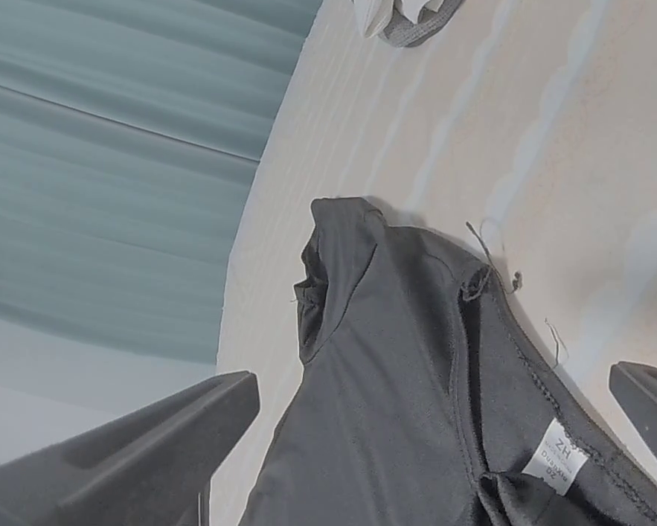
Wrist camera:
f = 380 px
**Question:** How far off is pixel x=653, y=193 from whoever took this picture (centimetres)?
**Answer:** 9.6 cm

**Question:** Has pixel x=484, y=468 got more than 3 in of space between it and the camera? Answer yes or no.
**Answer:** Yes

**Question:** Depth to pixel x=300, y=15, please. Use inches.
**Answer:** 51.5 in

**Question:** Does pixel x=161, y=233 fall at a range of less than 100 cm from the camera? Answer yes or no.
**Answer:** No

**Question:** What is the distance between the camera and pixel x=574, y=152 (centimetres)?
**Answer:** 13.0 cm

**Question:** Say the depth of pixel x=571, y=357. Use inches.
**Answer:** 4.9 in

